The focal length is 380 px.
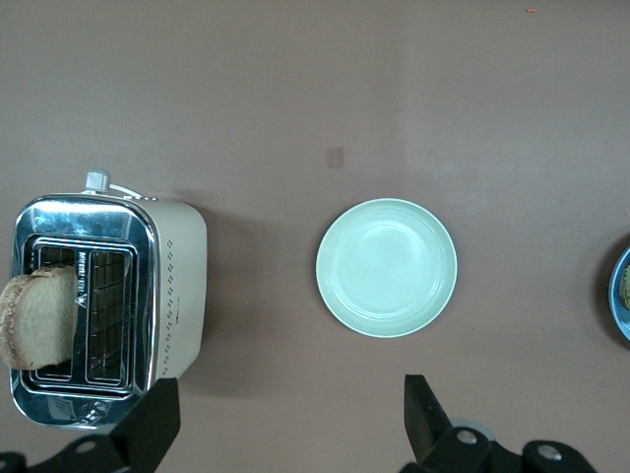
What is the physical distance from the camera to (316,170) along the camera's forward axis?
21.82 inches

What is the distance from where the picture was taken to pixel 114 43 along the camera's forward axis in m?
0.544

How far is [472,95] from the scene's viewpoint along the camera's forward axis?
0.544m

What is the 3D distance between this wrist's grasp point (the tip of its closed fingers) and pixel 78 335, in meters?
0.331

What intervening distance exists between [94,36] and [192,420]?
1.918 ft

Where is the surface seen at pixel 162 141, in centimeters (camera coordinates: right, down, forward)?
(-22.6, -14.5, 55.4)

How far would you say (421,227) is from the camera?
54.4cm

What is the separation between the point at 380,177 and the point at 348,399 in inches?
13.22

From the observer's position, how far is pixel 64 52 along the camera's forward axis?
1.791ft

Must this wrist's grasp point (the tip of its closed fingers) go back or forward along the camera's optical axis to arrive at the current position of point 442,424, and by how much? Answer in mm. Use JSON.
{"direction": "back", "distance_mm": 49}

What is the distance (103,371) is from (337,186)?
0.369m

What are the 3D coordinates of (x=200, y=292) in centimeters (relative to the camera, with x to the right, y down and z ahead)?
(-16.0, 7.0, 51.7)

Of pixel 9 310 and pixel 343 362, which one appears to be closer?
pixel 9 310

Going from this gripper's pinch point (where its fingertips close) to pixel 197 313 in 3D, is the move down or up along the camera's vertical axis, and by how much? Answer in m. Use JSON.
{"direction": "down", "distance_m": 0.037}

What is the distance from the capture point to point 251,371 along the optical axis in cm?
57.6

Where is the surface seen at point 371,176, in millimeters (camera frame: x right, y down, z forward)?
(78, -92, 554)

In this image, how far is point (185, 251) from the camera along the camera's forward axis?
460 mm

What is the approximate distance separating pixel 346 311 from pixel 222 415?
252 millimetres

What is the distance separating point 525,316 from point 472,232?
15.1 cm

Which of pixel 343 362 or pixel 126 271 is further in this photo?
pixel 343 362

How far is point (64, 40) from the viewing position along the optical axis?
545 mm

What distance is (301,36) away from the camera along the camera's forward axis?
0.541 meters

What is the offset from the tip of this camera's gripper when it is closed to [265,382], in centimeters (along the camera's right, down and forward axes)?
(-7.0, 15.3, 41.3)

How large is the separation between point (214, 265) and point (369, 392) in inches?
11.90
